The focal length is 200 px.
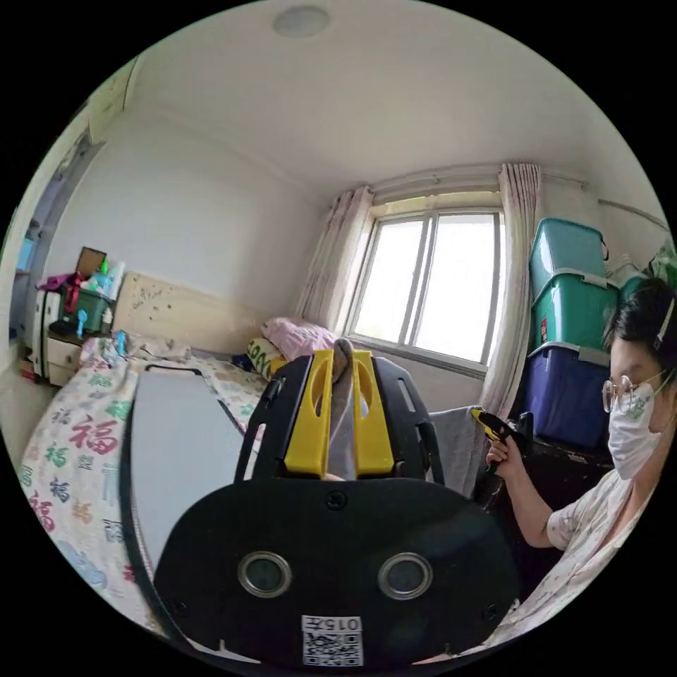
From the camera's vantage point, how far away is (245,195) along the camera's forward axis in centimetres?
241.2

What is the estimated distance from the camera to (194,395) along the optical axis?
128.7cm

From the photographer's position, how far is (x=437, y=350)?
2150mm

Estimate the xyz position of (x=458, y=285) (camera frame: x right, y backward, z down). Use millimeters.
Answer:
(1436, -2085, -727)

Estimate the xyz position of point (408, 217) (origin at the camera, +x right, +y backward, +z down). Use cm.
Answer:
(110.5, -269.8, -206.1)

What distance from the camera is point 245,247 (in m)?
2.67

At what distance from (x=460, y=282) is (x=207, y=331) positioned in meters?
3.48

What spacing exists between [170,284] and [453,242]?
387.1 centimetres

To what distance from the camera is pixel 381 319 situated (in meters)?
2.75

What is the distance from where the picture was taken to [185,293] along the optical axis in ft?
7.25

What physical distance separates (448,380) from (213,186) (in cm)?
409.2

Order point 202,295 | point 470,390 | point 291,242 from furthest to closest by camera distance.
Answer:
point 291,242, point 202,295, point 470,390

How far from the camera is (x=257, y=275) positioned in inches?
115.15

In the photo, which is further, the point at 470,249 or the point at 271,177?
the point at 271,177

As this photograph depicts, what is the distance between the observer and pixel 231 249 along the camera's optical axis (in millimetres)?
2541

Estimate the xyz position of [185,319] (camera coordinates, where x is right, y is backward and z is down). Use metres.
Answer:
(-2.172, -2.254, -0.357)

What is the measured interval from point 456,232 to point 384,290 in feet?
4.41

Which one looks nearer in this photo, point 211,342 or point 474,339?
point 474,339

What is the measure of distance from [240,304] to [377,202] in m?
2.83

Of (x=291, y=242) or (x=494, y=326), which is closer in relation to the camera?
(x=494, y=326)

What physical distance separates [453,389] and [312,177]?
381.5 cm

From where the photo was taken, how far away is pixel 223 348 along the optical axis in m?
2.73

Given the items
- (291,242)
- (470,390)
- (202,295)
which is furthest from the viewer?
(291,242)
